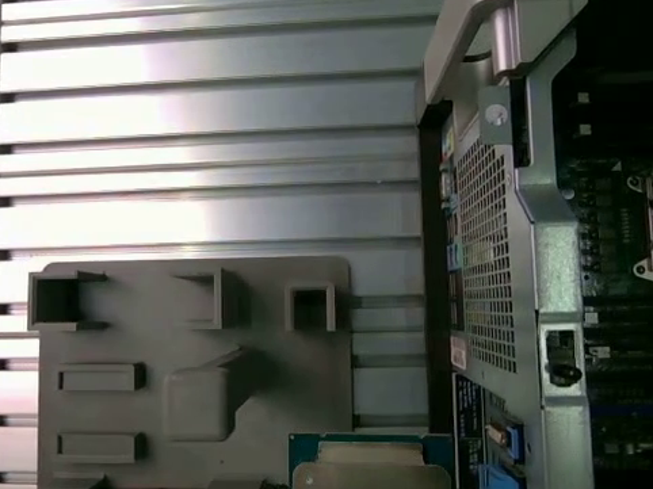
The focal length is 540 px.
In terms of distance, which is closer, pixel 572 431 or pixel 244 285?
pixel 572 431

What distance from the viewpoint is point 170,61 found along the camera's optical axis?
0.385m

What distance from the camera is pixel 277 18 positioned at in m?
0.385

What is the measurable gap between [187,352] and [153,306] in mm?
39

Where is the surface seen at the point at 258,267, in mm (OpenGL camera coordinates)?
(-47, -16, -364)

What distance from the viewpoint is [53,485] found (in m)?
0.343

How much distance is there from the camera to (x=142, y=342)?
0.358m

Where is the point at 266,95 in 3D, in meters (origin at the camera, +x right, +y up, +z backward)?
(-0.043, 0.105, -0.380)

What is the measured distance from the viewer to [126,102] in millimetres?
384

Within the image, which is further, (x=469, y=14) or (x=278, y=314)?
(x=278, y=314)

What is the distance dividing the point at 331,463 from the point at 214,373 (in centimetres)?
8.7

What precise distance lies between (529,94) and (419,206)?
0.151 meters

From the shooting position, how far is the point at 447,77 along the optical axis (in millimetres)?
287

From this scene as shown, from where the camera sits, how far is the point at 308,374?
1.168ft

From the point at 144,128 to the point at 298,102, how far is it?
0.370 feet

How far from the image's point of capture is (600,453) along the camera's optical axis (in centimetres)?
27.4

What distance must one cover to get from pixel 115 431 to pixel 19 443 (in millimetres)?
75

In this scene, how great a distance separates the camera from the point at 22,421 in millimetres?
364

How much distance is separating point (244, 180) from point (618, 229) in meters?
0.244

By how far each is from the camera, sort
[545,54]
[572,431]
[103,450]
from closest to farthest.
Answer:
[572,431]
[545,54]
[103,450]

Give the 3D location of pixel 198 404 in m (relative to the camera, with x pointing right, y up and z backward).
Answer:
(-0.053, -0.066, -0.218)

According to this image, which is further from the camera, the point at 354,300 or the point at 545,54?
the point at 354,300

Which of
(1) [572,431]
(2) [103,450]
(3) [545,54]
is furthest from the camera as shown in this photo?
(2) [103,450]
